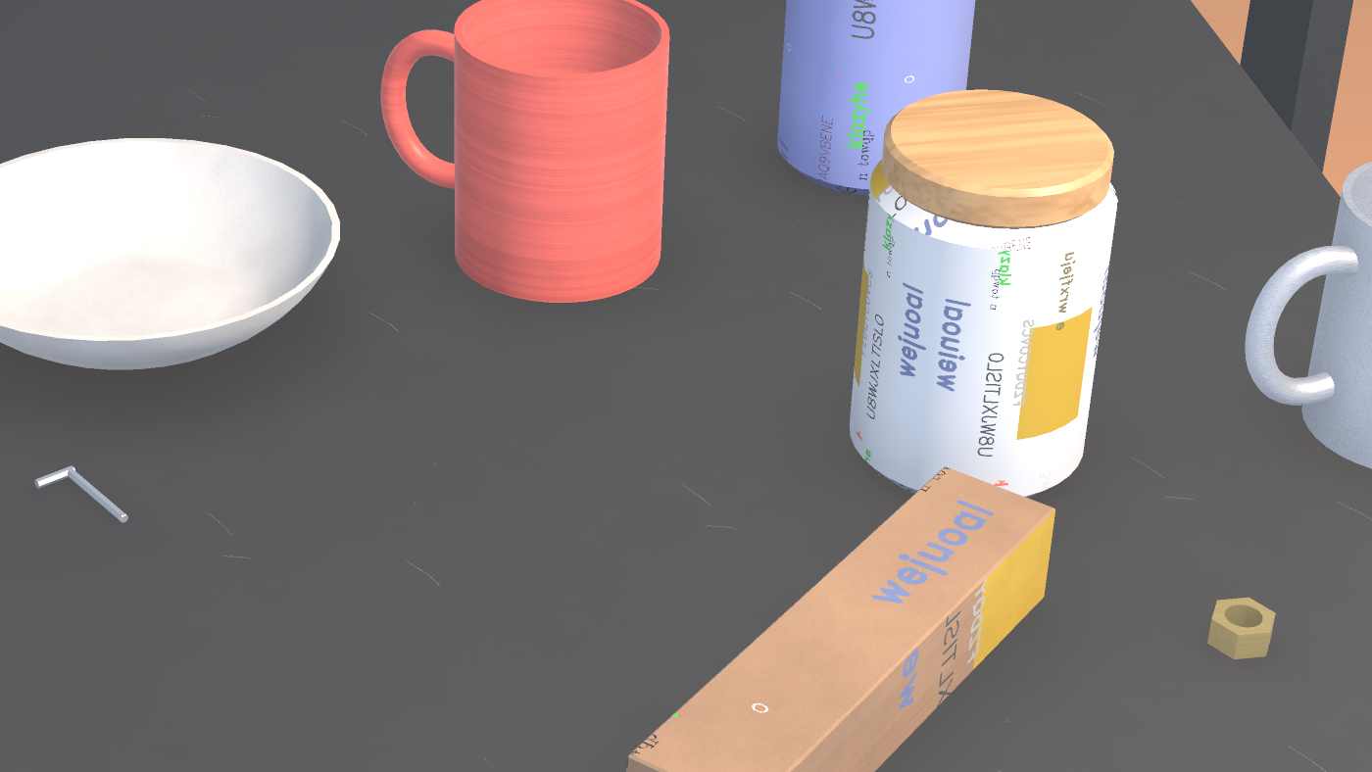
the depth at the mug at pixel x=1338, y=334?
=> approx. 1015 mm
Can you estimate how far the nut at pixel x=1241, y=628 is from the mug at pixel x=1338, y=334?
=> approx. 145 mm
i need the depth for the jar at pixel x=982, y=290
=> approx. 941 mm
Please identify which of point x=112, y=337 and point x=1318, y=24 is nearest the camera.
=> point x=112, y=337
Which lies at a shorter distance from the camera: the nut at pixel x=1241, y=628 or point x=1264, y=89?
=> the nut at pixel x=1241, y=628
